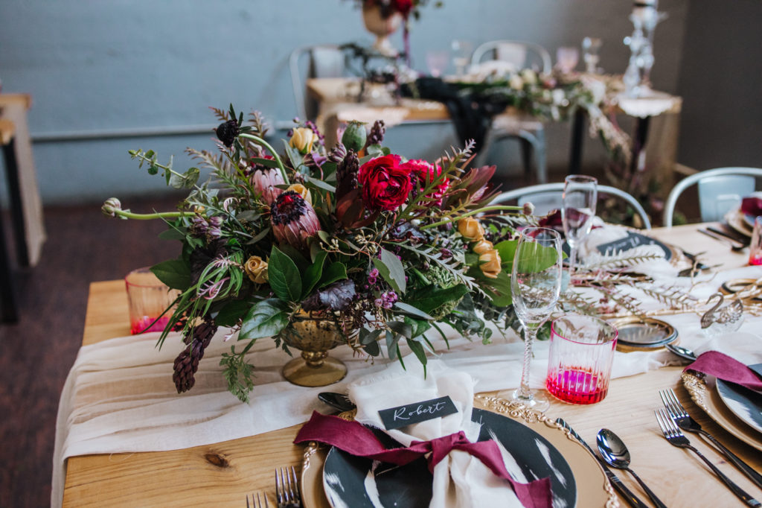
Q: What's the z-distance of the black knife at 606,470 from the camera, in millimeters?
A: 966 millimeters
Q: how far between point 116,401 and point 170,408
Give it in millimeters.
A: 71 millimeters
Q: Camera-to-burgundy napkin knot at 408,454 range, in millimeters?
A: 941 millimeters
